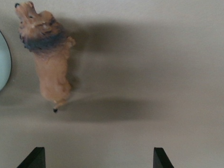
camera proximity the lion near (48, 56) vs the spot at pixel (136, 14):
lion near (48, 56)
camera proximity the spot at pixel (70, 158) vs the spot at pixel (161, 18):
spot at pixel (161, 18)
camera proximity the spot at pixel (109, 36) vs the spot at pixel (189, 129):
spot at pixel (109, 36)
